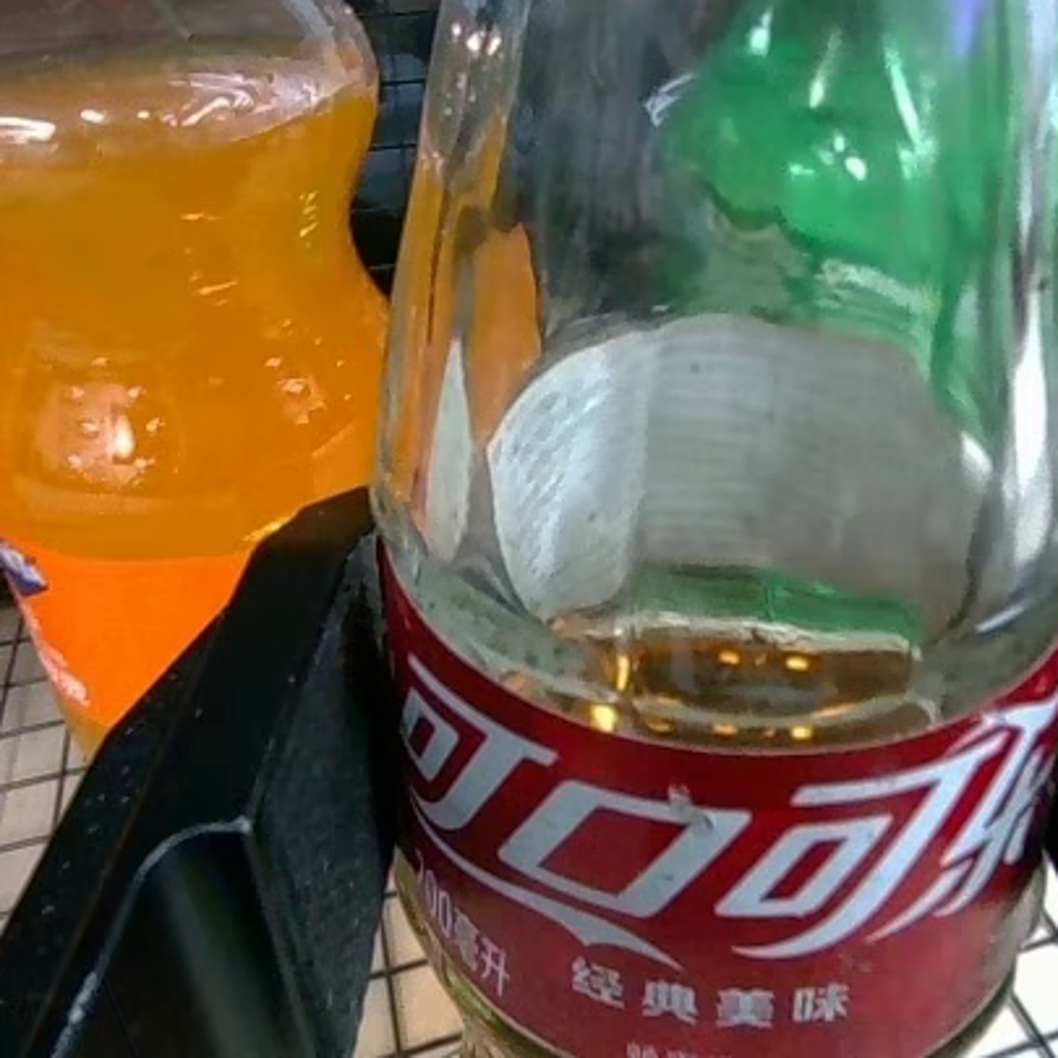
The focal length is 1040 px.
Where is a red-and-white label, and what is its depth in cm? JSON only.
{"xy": [649, 899], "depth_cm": 6.1}
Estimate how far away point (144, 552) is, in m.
0.133
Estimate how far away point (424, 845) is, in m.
0.071
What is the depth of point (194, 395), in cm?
12.6
